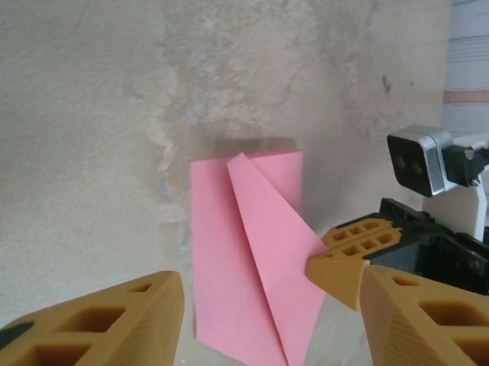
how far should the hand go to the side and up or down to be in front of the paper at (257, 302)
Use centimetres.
Left by 1 cm and down by 12 cm.

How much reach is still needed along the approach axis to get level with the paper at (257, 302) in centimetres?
9 cm.

